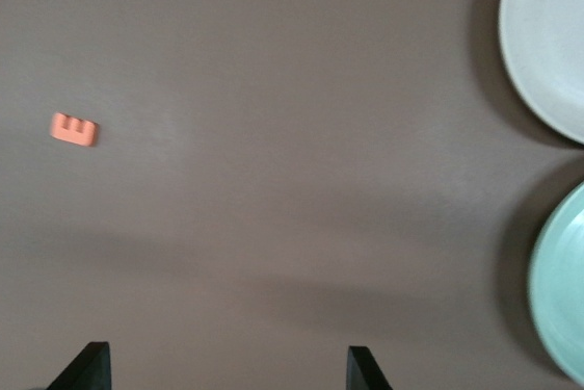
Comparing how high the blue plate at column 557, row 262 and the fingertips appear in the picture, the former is higher.
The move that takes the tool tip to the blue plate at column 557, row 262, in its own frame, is 25.3 cm right, 0.8 cm up and 15.8 cm forward.
